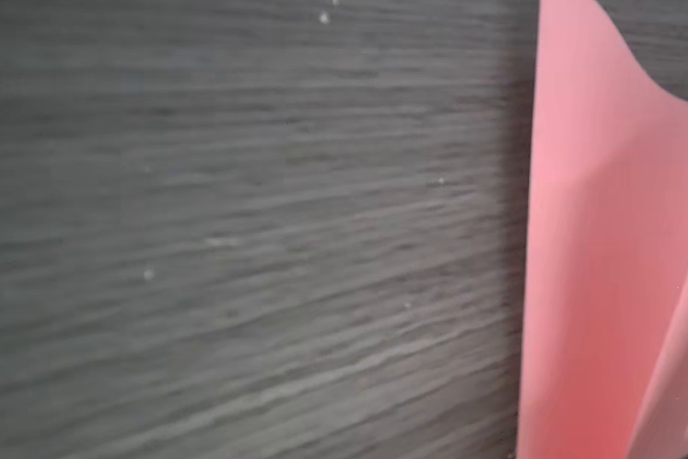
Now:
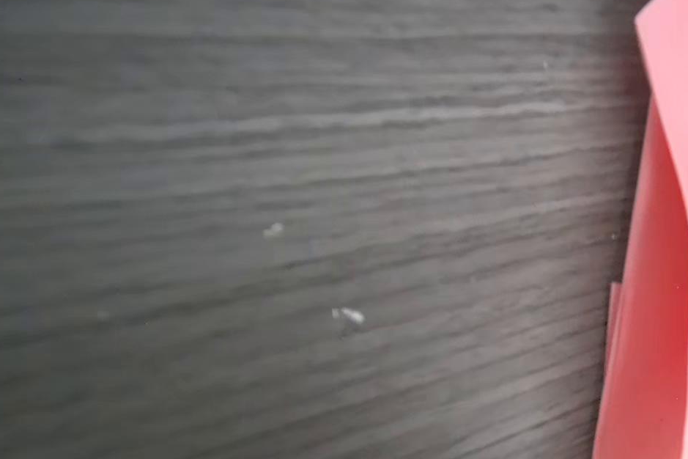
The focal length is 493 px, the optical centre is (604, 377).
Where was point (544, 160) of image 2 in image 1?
[418, 402]
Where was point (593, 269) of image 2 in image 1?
out of view
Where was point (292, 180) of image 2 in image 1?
out of view
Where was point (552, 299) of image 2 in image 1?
out of view
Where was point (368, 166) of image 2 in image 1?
out of view
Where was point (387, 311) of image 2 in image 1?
out of view
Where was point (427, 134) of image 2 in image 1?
[272, 414]
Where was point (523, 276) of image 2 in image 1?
out of view
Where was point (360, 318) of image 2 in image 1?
out of view
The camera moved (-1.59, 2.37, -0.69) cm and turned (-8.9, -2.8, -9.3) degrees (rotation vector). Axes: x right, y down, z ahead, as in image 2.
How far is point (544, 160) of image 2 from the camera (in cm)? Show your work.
In image 1: (418, 402)
Lens distortion: small, but non-square pixels can throw off triangulation
Depth: about 9.2 cm
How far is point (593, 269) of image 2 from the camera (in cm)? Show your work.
In image 1: out of view, so can't triangulate
Depth: about 9.9 cm
